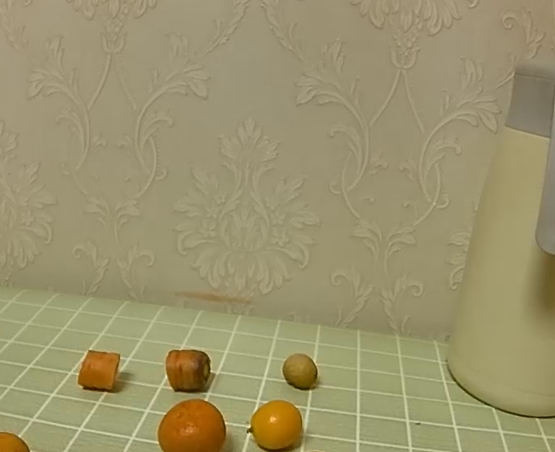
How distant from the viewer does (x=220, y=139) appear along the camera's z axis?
1.856 feet

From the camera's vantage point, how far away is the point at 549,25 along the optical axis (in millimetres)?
501

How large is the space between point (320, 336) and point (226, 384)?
0.123 meters

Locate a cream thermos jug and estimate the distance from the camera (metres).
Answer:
(545,242), 0.368 metres

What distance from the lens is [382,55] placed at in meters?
0.530

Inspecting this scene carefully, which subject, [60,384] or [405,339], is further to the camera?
[405,339]

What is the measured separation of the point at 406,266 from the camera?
1.894 ft

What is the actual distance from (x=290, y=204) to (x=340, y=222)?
5.1cm

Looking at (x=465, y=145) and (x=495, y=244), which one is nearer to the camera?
(x=495, y=244)

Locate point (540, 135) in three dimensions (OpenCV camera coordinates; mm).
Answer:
(194, -73, 413)

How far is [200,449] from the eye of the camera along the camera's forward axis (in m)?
0.345

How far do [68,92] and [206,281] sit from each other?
238 millimetres

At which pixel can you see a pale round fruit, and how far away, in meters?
(300,371), 0.456 meters

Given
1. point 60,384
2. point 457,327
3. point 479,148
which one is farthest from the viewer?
point 479,148

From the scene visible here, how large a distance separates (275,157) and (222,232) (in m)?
0.091

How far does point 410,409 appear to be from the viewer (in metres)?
0.444

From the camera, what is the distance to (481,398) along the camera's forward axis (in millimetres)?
462

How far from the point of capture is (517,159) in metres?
0.427

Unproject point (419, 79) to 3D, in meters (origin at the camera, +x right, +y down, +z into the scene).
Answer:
(0.131, -0.137, 0.531)
